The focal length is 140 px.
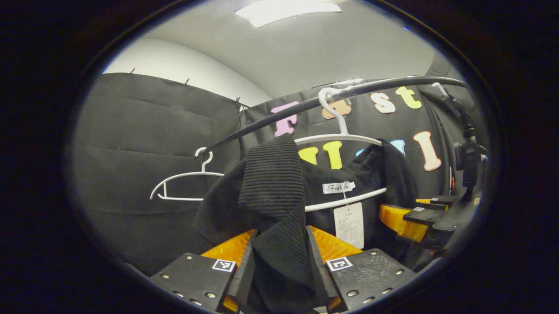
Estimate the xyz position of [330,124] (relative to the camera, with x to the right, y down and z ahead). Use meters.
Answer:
(0.427, -0.333, 1.077)

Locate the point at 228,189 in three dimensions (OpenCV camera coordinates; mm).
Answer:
(-55, 36, 139)

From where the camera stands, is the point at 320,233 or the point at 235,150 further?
the point at 235,150

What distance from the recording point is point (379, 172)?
22.4cm

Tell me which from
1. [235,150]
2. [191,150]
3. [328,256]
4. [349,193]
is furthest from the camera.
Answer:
[235,150]

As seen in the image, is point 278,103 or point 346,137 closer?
point 346,137

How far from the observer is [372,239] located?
0.173m

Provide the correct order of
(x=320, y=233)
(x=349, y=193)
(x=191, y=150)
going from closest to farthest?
(x=320, y=233) → (x=349, y=193) → (x=191, y=150)

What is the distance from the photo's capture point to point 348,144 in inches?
38.21

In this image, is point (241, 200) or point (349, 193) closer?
point (241, 200)

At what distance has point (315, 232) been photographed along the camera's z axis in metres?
0.109

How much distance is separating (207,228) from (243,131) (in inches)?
11.98

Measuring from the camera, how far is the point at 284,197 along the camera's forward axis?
0.105 m

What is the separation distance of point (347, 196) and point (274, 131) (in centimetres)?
117.1

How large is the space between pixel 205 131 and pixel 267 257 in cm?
126.7

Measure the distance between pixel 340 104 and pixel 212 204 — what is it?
1263mm

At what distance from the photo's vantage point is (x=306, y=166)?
0.229m

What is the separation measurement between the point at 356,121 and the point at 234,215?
1.154 meters

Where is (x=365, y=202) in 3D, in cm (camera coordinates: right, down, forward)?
(15.4, 8.8, 20.4)

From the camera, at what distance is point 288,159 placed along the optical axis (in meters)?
0.123

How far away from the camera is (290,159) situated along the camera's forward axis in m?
0.123

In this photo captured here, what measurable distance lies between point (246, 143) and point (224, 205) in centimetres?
131.1

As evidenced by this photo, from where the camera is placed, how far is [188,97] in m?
0.994
